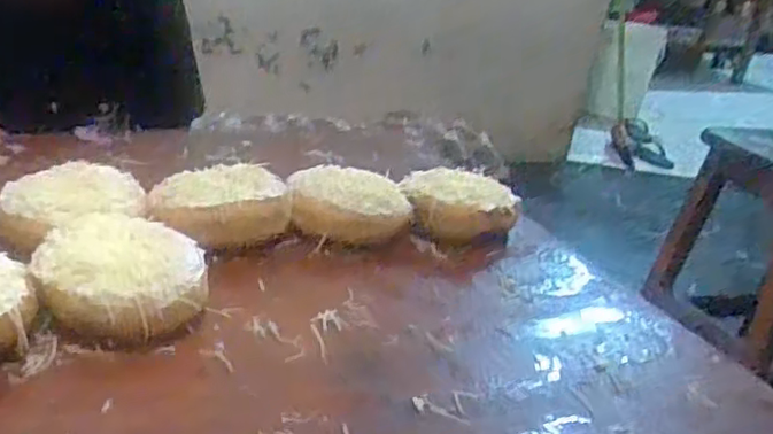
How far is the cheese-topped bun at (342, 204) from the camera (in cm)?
59.5
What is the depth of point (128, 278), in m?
0.439
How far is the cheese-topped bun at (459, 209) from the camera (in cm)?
62.5
